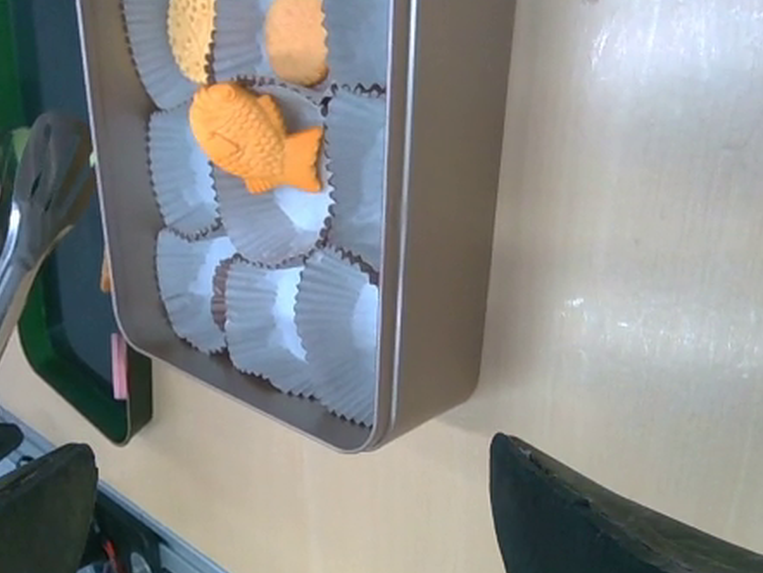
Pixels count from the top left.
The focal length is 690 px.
Discarding the one that sits lower in the picture, which of the round orange cookie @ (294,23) or the orange fish is kept? Return JSON. Answer: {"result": "the round orange cookie"}
If the orange fish were nudged away from the picture's centre line, which way would it travel, left or right? Return JSON. Answer: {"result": "left"}
